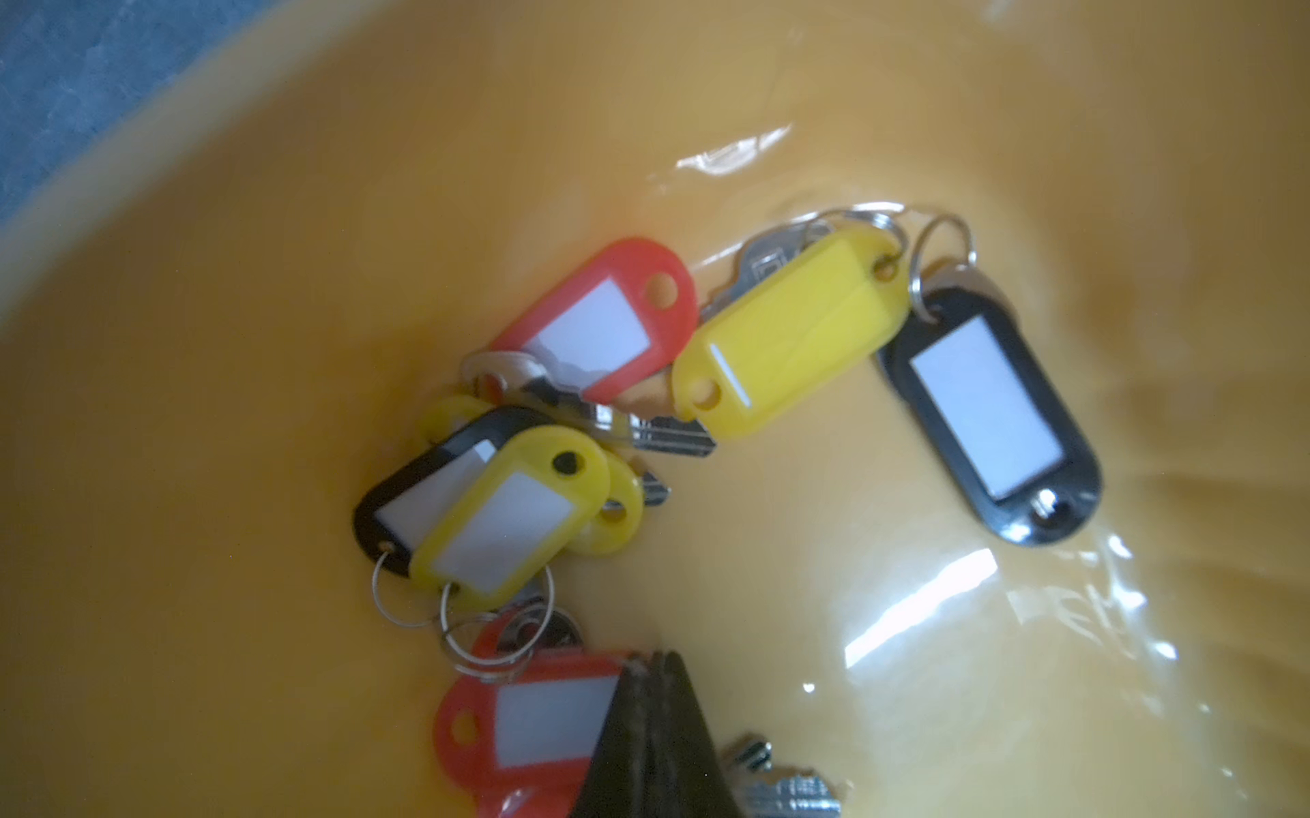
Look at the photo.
(1) Determine whether the red key tag at <611, 325> is narrower than 0.02 m.
a) Yes
b) No
Solution: b)
(2) Roughly how long would you say the black-tagged key at <971, 382> is?
a) 0.044 m
b) 0.071 m
c) 0.116 m
Solution: a)
(3) how far away is the black-tagged key at <971, 382> from the red key tag at <611, 325>
a) 0.019 m
b) 0.066 m
c) 0.123 m
d) 0.035 m
Solution: b)
